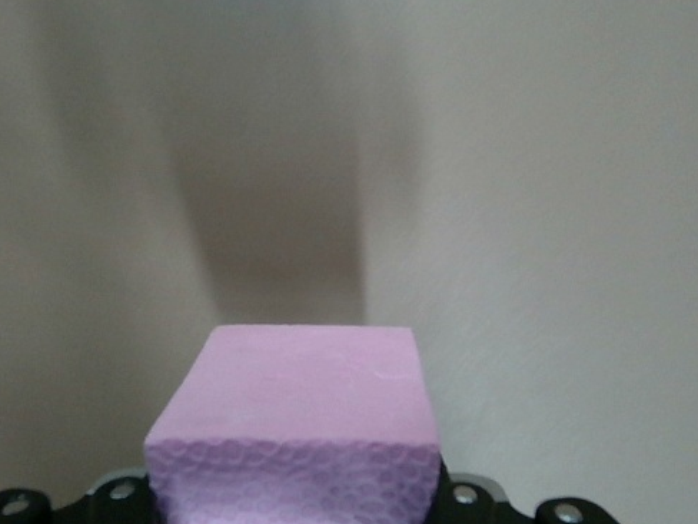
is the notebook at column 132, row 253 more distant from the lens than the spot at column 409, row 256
not in frame

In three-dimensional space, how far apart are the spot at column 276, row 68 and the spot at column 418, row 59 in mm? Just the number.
55

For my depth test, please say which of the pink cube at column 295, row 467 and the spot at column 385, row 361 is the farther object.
spot at column 385, row 361

